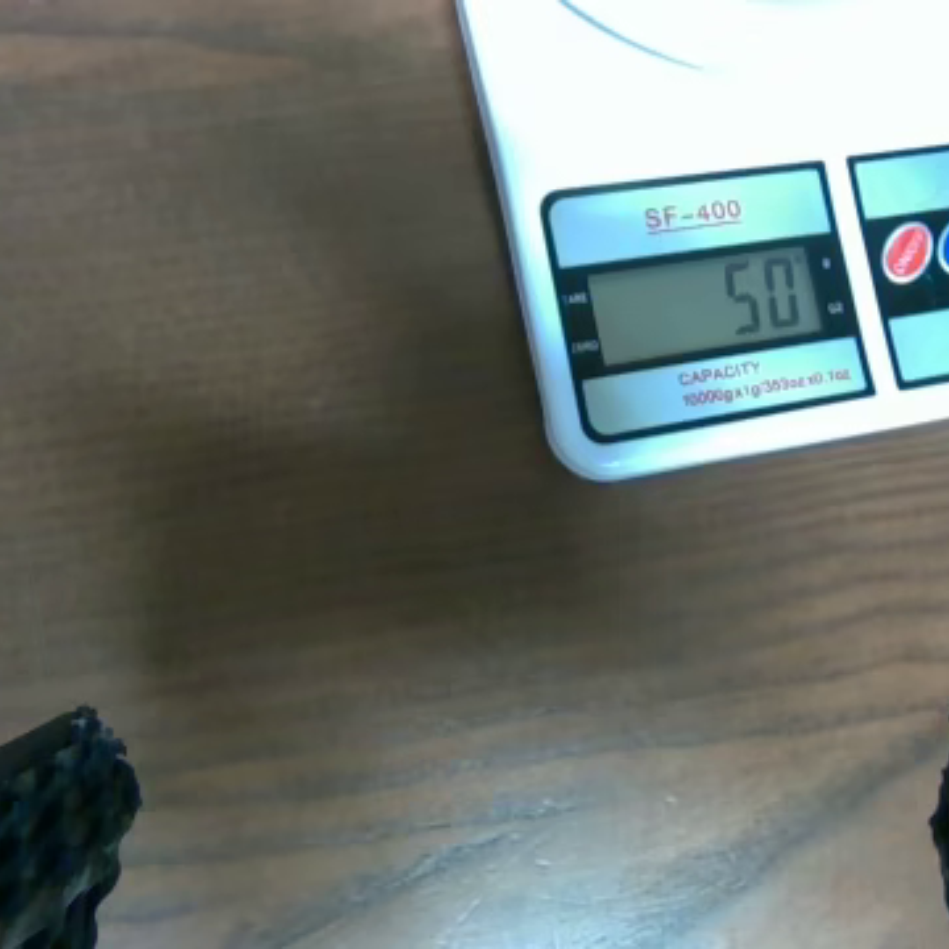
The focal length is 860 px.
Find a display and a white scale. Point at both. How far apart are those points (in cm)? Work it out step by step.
Display: pixel (726, 301), depth ~ 18.9 cm
White scale: pixel (818, 209), depth ~ 19.4 cm
Difference across the image ~ 3.2 cm
Depth difference = 19.4 - 18.9 = 0.5 cm
Straight-line distance = sqrt(difference across the image**2 + depth difference**2) = sqrt(3.2**2 + 0.5**2) = 3.2 cm
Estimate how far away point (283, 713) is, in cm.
17.5
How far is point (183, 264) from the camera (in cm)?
19.2
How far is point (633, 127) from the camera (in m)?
0.190
